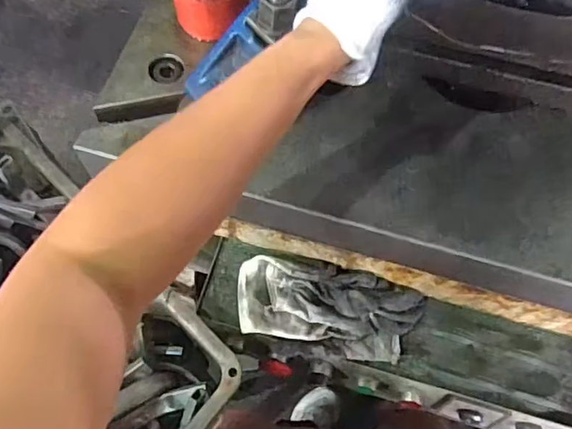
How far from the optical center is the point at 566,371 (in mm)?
577

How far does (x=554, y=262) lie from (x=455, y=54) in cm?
20.8

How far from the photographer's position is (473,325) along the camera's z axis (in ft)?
1.924

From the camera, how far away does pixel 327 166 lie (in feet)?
1.596

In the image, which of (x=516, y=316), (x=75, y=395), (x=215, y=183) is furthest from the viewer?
(x=516, y=316)

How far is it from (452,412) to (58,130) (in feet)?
4.491

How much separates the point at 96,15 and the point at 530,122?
5.116ft

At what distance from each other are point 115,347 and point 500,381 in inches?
17.26

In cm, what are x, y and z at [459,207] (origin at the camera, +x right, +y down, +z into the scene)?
(15.5, -0.7, 48.6)

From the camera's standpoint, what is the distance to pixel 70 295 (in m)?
0.256

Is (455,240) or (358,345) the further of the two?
(358,345)

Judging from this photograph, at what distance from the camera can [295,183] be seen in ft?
1.583

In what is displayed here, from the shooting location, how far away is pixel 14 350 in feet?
0.764

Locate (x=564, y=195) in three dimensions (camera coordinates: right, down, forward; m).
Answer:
(0.251, -0.017, 0.489)

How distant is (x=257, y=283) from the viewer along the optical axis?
58.4 centimetres

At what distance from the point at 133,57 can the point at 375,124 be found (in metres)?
0.244

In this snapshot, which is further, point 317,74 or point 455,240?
point 455,240

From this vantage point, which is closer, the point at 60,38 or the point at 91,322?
the point at 91,322

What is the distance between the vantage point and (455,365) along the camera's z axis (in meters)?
0.571

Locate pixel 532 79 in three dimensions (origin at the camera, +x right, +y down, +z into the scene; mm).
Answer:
(228, -125, 493)

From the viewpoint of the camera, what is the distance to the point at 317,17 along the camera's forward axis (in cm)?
31.5

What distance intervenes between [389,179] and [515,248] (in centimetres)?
12.4

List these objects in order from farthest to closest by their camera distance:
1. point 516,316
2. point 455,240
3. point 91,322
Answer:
point 516,316, point 455,240, point 91,322
